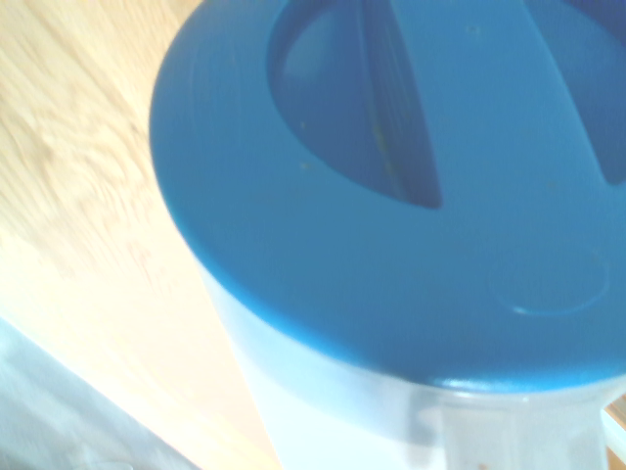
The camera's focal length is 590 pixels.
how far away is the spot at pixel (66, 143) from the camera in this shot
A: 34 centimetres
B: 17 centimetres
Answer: A: 34 centimetres
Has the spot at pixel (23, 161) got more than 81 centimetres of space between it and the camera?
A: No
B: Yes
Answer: A: No
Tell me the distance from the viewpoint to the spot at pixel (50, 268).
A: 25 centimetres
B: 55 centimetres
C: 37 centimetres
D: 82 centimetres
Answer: C: 37 centimetres
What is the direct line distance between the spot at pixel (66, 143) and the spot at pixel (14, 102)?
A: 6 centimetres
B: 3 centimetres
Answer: B: 3 centimetres
